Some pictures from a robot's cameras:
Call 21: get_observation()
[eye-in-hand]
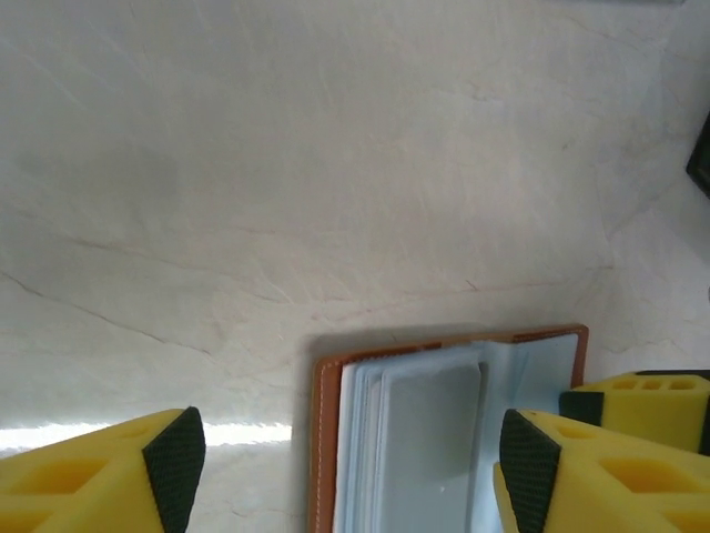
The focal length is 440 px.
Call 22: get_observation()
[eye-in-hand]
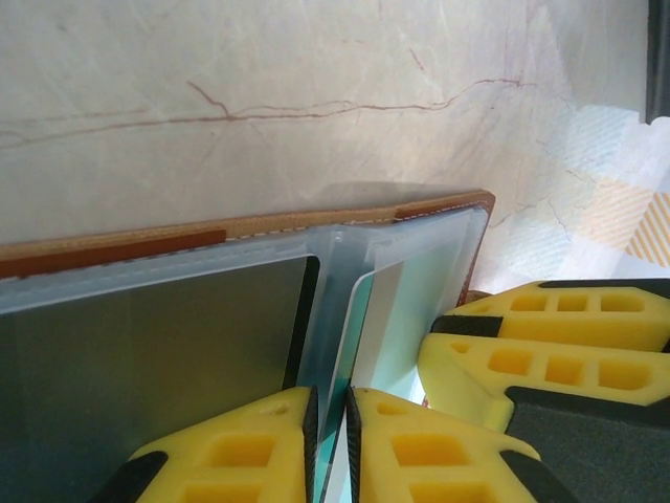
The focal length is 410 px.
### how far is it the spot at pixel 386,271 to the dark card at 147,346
Close to 5.1 cm.

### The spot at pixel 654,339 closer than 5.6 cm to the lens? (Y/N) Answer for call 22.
N

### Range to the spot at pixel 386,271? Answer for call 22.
Estimated at 9.1 cm.

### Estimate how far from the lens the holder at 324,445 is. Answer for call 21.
Looks like 15.7 cm.

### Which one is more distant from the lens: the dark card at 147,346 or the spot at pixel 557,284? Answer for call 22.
The spot at pixel 557,284 is deeper.

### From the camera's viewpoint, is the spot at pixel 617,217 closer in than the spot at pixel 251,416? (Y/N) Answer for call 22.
N

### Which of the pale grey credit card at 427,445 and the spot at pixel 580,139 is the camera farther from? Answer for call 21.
the spot at pixel 580,139

